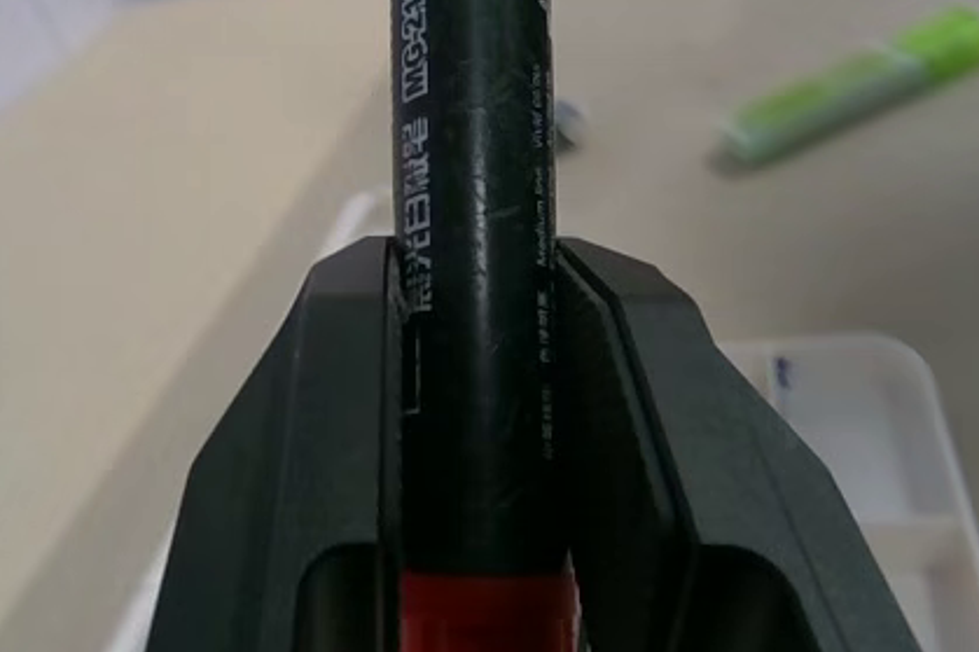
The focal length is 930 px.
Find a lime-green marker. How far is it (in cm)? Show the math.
Pixel: (954, 43)
Edges: (847, 59), (873, 114)
Apparent span = √((873 − 847)² + (114 − 59)²) = 61 px
True span ≈ 2.5 cm
Distance from the camera = focal length × true span / apparent span = 930 × 2.5 / 61 = 38.1 cm
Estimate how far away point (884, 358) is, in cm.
25.0
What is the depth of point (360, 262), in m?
0.09
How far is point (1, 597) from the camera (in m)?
0.29
